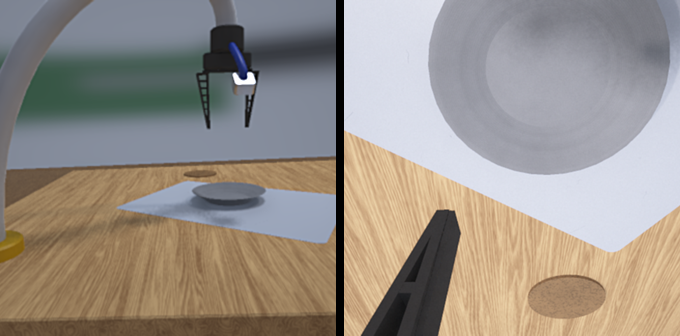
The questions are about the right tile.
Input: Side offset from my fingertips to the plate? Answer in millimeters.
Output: 3 millimetres left
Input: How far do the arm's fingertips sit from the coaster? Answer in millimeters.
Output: 344 millimetres
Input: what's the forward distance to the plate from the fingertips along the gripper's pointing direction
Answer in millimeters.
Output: 149 millimetres
